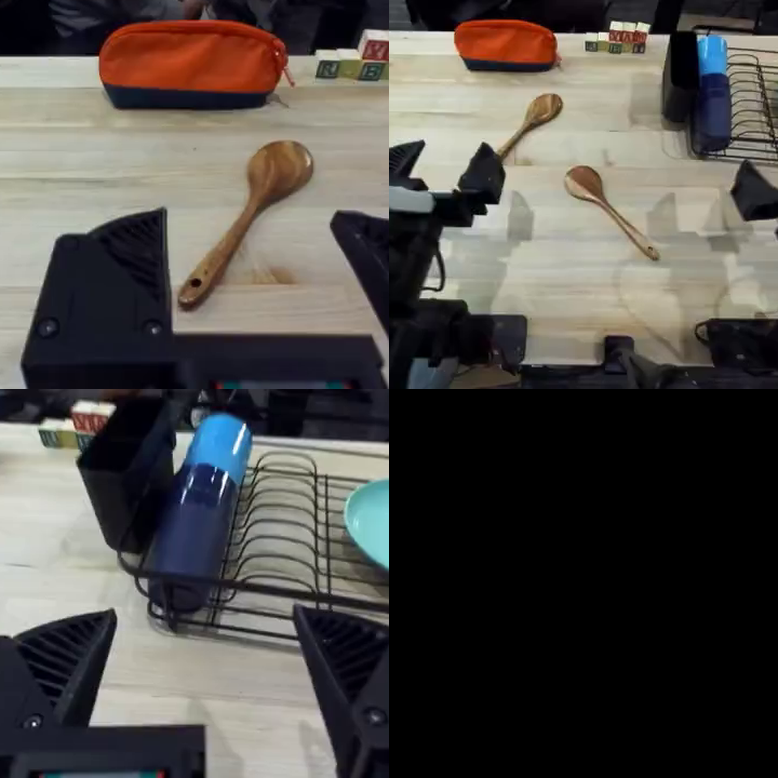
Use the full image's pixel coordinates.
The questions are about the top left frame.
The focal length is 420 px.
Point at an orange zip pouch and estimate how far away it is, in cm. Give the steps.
Position in the image: (192, 61)
Endpoints: (98, 64), (288, 64)
Size in pixels = 288 − 98 = 190 px
True size ≈ 23.9 cm
Distance = focal length × true size ÷ size in pixels = 420 × 23.9 ÷ 190 = 52.8 cm
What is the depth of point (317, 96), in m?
0.577
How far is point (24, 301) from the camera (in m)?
0.364
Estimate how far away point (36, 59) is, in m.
0.648
